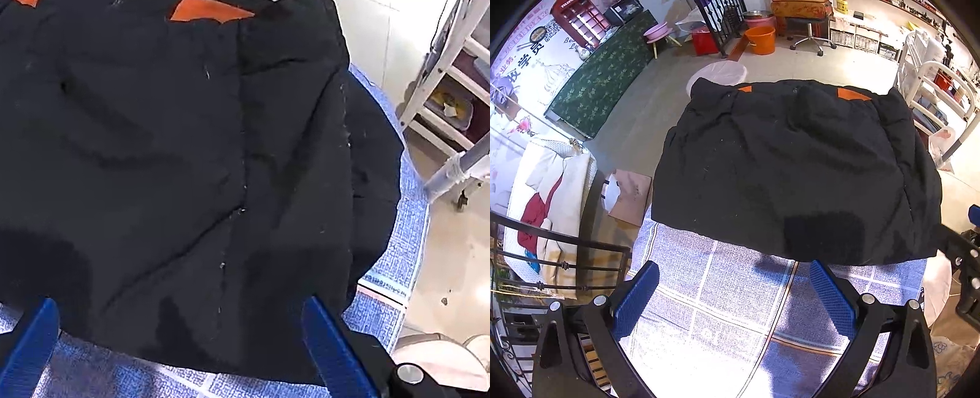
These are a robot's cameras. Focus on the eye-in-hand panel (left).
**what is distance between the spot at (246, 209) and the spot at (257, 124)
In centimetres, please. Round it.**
About 6 cm apart.

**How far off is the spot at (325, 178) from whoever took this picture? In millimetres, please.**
Maybe 233 mm.

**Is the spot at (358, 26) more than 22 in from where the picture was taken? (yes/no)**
yes

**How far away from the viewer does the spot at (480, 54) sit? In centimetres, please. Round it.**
Depth: 67 cm.

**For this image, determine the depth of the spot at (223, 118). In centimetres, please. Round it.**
Maybe 25 cm.

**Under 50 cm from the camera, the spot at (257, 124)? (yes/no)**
yes

